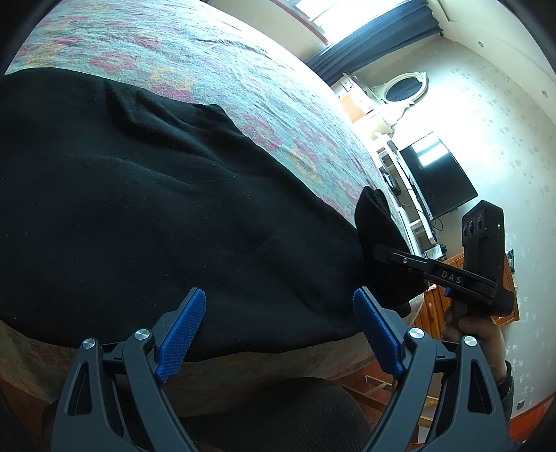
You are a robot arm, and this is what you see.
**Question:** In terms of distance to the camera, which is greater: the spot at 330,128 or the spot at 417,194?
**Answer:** the spot at 417,194

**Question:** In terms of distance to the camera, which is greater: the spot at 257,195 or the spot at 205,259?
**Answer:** the spot at 257,195

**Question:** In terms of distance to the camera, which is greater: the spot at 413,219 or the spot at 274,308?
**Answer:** the spot at 413,219

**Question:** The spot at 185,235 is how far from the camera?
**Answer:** ~14.0 cm

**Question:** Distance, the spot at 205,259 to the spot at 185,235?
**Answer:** ~2.3 cm

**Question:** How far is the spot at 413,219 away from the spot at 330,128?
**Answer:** ~143.2 cm

